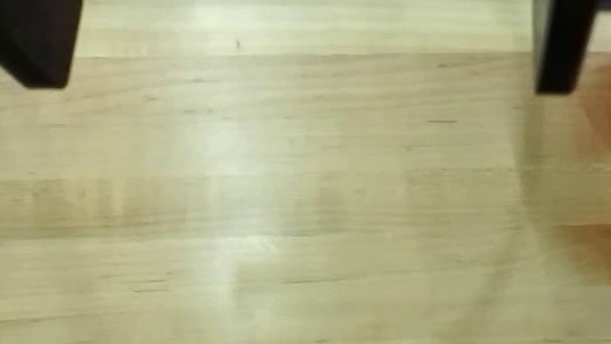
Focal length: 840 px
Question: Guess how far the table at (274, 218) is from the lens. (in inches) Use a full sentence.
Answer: The distance from the camera to the table at (274, 218) comes out to 13.4 inches.

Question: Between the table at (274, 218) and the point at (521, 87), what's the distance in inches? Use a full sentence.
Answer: The direct distance between the table at (274, 218) and the point at (521, 87) works out to 4.6 inches.

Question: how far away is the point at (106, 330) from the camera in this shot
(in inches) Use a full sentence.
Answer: In this image, the depth of the point at (106, 330) is roughly 13.2 inches.

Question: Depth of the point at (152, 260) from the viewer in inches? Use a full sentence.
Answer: The point at (152, 260) sits 13.4 inches from the camera.

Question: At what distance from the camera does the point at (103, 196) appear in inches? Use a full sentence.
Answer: The distance from the camera to the point at (103, 196) is 13.8 inches.

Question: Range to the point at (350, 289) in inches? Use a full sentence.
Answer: Looking through the camera, the point at (350, 289) is about 13.0 inches away.

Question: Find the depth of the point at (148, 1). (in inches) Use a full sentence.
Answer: The depth of the point at (148, 1) is 14.5 inches.

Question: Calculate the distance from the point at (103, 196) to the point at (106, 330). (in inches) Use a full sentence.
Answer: The point at (103, 196) and the point at (106, 330) are 2.1 inches apart.

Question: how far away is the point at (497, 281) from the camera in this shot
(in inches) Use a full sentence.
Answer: The camera sees the point at (497, 281) at a depth of 12.9 inches.

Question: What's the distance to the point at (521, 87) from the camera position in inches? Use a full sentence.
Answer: The distance from the camera to the point at (521, 87) comes out to 13.6 inches.

